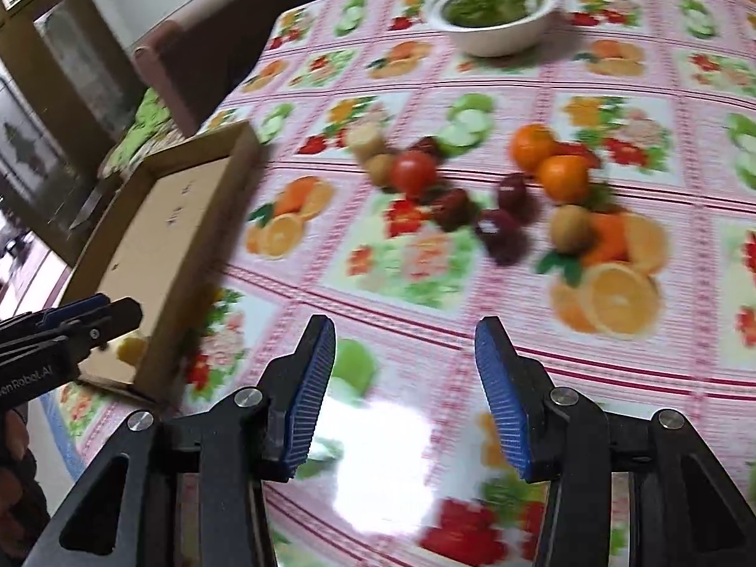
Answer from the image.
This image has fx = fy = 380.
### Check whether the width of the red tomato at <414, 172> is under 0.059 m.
yes

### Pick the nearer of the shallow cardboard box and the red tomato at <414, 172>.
red tomato

